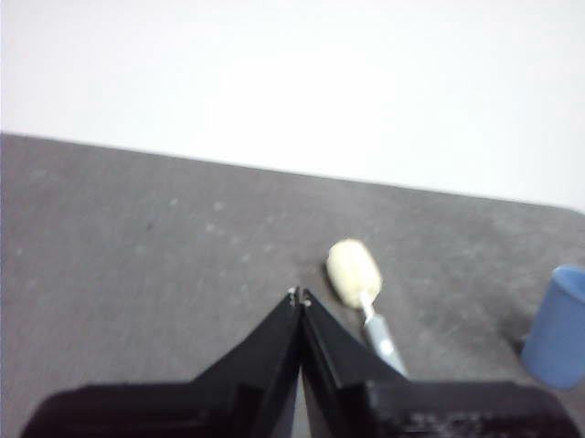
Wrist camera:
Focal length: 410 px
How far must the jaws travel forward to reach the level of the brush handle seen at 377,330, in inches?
9.8 inches more.
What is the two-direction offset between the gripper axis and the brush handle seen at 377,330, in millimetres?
It's 77 millimetres right and 181 millimetres down.
